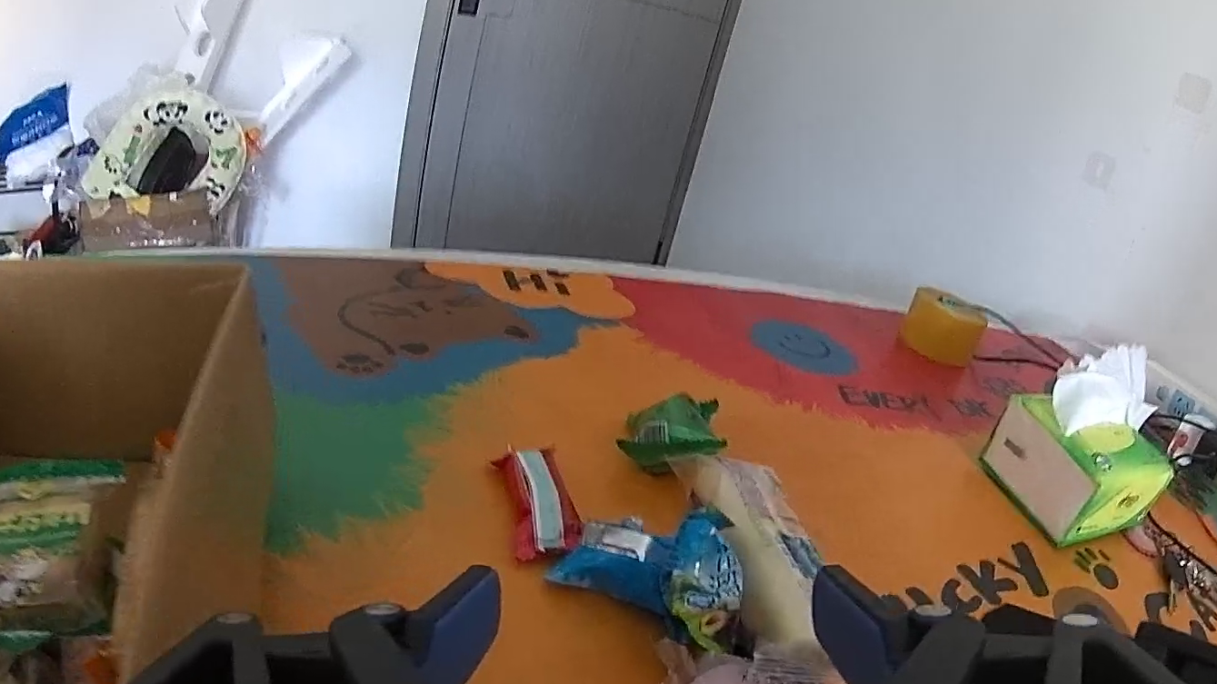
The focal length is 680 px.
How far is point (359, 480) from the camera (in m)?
0.285
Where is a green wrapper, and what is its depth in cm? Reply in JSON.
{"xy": [670, 433], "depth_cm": 32.9}
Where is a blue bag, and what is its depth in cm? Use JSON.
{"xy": [665, 564], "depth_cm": 24.8}
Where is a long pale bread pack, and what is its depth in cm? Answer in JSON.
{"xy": [756, 537], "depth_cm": 27.0}
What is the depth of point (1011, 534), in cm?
38.1
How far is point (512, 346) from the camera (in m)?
0.422
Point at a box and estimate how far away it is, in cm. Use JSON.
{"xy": [121, 391], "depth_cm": 21.6}
